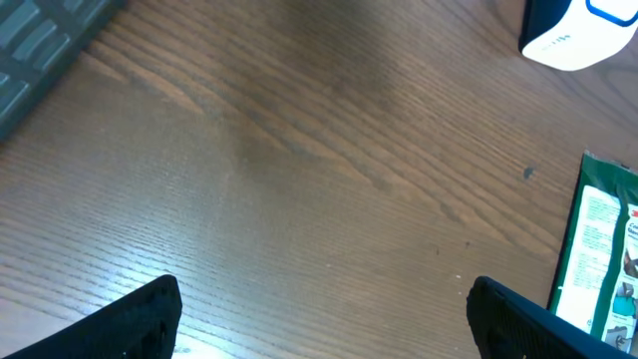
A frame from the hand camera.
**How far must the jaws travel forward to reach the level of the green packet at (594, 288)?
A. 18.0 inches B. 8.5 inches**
B. 8.5 inches

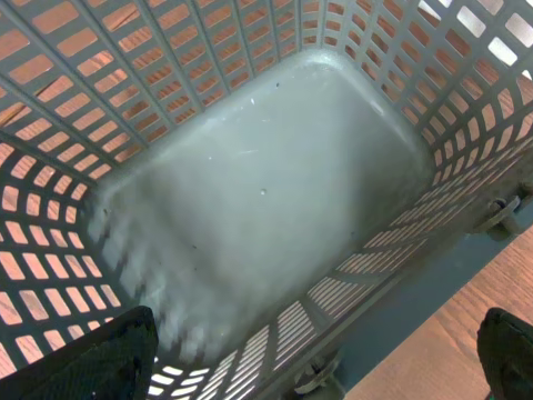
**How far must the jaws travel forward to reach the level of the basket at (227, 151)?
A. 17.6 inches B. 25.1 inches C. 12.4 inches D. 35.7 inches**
C. 12.4 inches

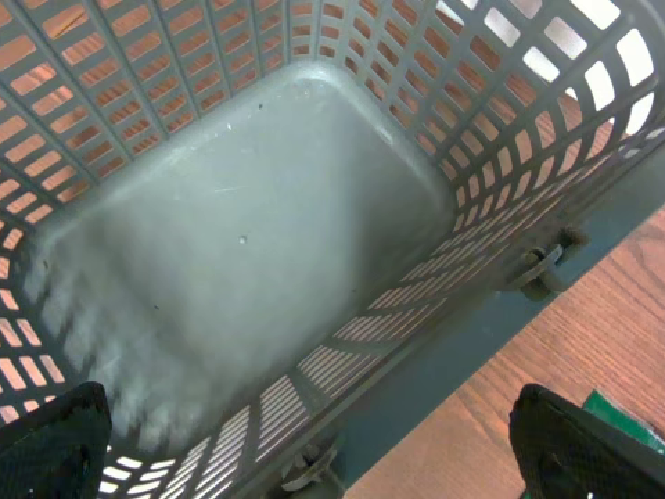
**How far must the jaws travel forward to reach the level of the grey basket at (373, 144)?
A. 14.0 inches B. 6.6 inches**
A. 14.0 inches

